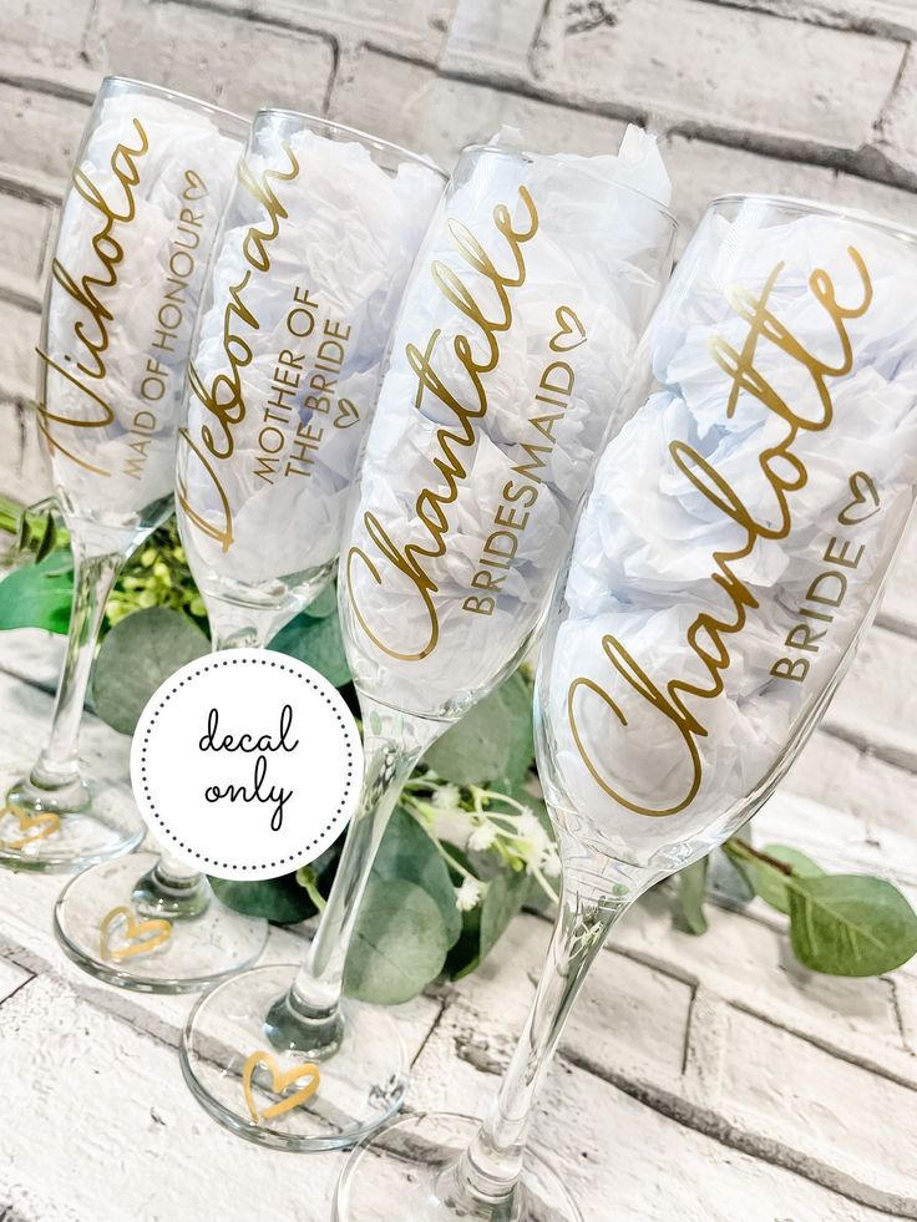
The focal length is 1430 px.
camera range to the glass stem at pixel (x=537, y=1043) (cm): 29.5
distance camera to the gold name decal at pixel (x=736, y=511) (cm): 24.2
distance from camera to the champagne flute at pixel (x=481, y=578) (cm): 27.9
